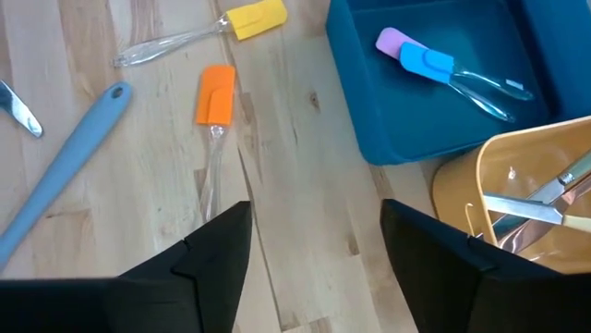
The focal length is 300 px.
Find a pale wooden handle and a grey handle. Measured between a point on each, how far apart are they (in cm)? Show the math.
Pale wooden handle: at (577, 222), depth ≈ 26.4 cm
Grey handle: at (97, 123), depth ≈ 25.3 cm
Difference in the image plane ≈ 42.7 cm
Depth difference = 26.4 - 25.3 = 1.1 cm
Total distance = sqrt(difference in the image plane^2 + depth difference^2) = sqrt(42.7^2 + 1.1^2) = 42.7 cm
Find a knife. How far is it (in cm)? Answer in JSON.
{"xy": [524, 208], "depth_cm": 27.6}
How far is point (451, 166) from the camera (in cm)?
27.5
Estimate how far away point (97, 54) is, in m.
0.27
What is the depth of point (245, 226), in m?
0.09
